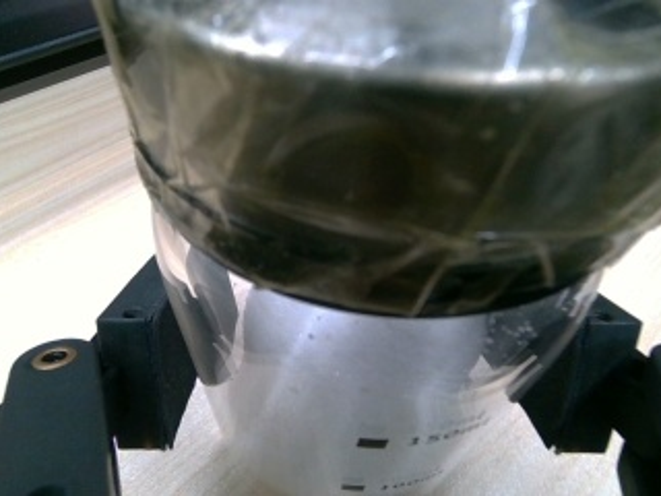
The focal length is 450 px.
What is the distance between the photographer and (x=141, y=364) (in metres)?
0.07

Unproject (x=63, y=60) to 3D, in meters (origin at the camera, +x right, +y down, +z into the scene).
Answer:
(-0.166, -0.116, 0.267)

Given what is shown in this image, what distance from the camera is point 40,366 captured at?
0.06 m

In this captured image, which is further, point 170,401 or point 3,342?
point 3,342

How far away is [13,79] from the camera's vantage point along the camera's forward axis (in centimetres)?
24.6

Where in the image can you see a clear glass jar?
(362, 412)

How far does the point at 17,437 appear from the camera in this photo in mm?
51

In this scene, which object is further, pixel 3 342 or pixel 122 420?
pixel 3 342

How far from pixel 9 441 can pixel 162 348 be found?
26mm

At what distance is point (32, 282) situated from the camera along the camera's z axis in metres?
0.16

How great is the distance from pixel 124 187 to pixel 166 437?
0.504ft

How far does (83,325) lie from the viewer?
149 millimetres

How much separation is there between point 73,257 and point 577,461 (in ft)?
0.59

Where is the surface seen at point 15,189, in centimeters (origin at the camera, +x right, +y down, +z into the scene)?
(-14.3, -2.7, 19.4)

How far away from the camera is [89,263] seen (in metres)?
0.17

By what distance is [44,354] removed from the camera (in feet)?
0.22

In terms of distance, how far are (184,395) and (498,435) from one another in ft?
0.27

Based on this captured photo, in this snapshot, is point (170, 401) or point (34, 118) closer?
point (170, 401)
